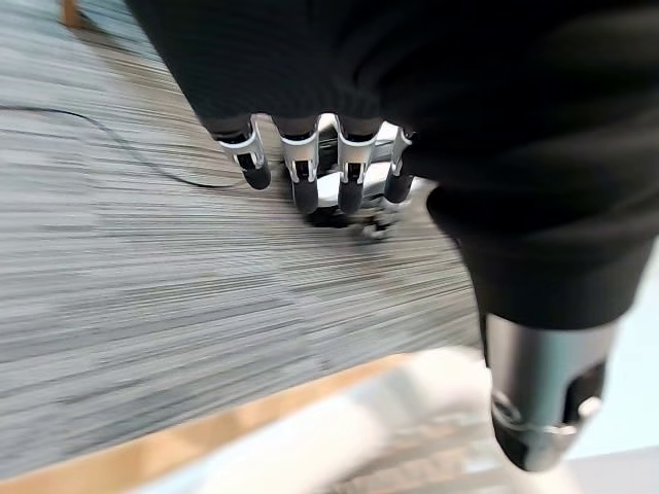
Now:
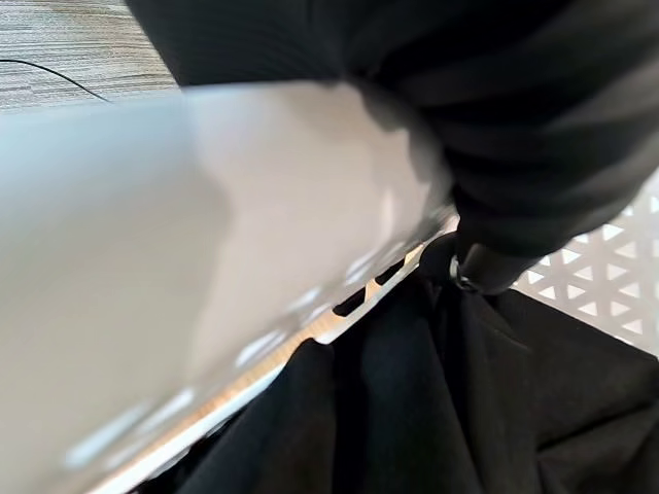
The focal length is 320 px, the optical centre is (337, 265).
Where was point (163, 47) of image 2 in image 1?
on the gripper
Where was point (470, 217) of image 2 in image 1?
on the gripper
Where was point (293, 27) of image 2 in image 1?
moved
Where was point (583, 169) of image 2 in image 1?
moved
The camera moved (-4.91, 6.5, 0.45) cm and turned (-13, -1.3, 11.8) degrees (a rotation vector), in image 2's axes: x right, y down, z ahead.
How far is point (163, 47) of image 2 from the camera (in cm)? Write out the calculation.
Same point in image 1: it moves with the camera, so can't triangulate
Depth by eye ≈ 5.7 cm
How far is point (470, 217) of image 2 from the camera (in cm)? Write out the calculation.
Same point in image 1: it moves with the camera, so can't triangulate
Depth by eye ≈ 6.9 cm
